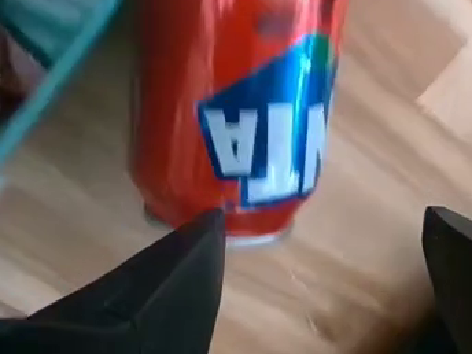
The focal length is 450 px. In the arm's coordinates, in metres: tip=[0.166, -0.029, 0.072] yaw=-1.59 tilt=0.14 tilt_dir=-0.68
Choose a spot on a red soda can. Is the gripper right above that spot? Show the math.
Red soda can: at (239, 66)
Spot straight below the gripper: (313, 185)
Error right in the image ≈ -0.022 m
Error up in the image ≈ 0.038 m
Image right, in the arm's axes = (cos(yaw), sin(yaw)) = (cos(-1.59), sin(-1.59)) = (-0.019, -1.000)
Image up, in the arm's axes = (-sin(yaw), cos(yaw)) = (1.000, -0.019)
Move = error right * image right + error up * image up = -0.022 * (-0.019, -1.000) + 0.038 * (1.000, -0.019) = (0.038, 0.021) m
Target = tip + move = (0.166, -0.029) + (0.038, 0.021) = (0.204, -0.008) m
Distance to move = sqrt(0.038^2 + 0.021^2) = 0.043 m
Lined up (within 0.02 m)? 0.043 >= 0.02, so no
